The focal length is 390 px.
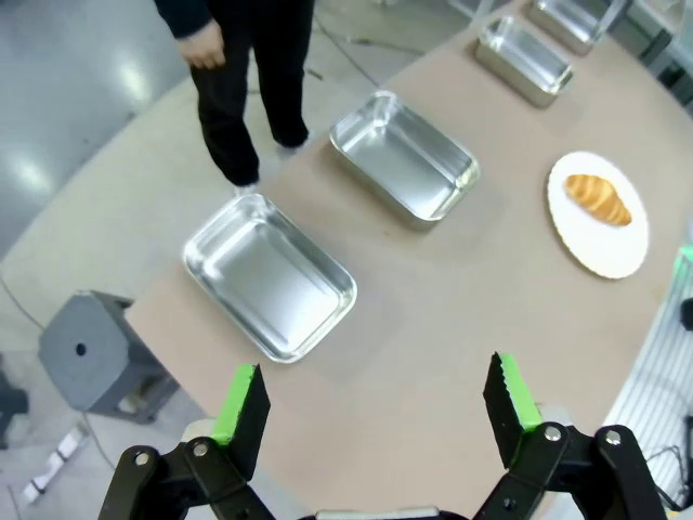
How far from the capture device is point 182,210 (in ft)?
4.789

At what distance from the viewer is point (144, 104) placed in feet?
5.200

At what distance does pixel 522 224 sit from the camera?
54.1 centimetres

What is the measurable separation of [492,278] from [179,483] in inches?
19.31

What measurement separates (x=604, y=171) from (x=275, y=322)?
599 mm

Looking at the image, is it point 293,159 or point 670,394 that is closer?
point 293,159

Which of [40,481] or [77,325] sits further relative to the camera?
[40,481]

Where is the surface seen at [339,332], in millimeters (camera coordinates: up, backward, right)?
(-80, -473, -9)

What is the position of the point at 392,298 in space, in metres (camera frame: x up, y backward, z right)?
(-0.041, -0.491, 0.058)

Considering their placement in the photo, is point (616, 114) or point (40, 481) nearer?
point (616, 114)

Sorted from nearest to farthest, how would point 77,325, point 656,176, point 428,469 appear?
point 428,469
point 656,176
point 77,325

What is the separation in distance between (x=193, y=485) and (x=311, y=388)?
0.372 m

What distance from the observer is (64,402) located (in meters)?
1.193

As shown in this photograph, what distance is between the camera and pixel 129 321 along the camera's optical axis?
45.1 cm

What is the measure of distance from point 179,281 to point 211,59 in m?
0.498

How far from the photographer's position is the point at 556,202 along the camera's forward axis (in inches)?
21.41

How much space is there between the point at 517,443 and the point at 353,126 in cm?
49.3

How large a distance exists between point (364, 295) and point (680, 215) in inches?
27.04

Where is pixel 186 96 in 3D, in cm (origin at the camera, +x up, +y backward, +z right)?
(78.4, -161.0, -74.3)

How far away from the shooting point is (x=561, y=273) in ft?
1.719

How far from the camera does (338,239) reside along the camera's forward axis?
506mm

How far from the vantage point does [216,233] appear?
0.450 meters

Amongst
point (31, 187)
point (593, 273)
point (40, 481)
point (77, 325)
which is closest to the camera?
point (593, 273)
